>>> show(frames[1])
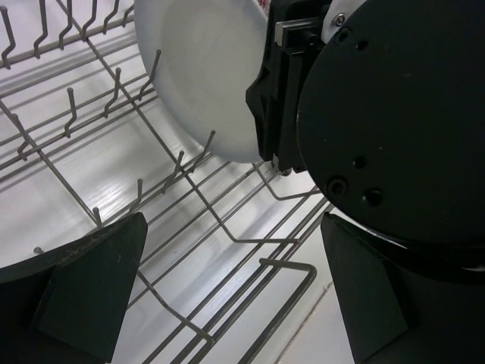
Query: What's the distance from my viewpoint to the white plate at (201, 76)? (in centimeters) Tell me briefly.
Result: Looks like 28.8 centimeters.
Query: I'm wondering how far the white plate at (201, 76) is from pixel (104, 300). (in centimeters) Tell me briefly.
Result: Best guess: 23.4 centimeters.
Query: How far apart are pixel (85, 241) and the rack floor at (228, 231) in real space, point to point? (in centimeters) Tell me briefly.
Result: About 30.0 centimeters.
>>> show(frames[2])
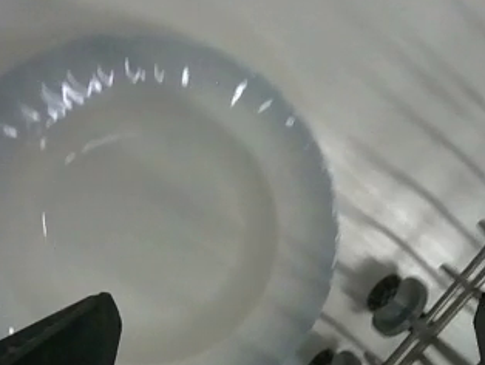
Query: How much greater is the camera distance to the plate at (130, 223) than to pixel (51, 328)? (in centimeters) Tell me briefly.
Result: My estimate is 19.0 centimeters.
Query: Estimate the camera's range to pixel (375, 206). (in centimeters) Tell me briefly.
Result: It's about 32.1 centimeters away.
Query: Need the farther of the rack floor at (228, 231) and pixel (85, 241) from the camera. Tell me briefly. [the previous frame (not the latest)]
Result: The rack floor at (228, 231) is farther.
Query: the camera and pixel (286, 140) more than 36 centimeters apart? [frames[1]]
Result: No.
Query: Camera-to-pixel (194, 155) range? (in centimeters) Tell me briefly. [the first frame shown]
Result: It's 39.9 centimeters away.
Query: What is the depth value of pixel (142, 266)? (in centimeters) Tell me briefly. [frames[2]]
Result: I'd estimate 31.2 centimeters.
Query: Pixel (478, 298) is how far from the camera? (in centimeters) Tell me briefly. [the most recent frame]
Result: Pixel (478, 298) sits about 32.6 centimeters away.
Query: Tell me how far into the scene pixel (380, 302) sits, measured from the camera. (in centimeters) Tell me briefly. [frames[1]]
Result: Close to 8.6 centimeters.
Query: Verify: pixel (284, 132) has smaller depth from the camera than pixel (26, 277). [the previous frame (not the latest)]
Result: No.
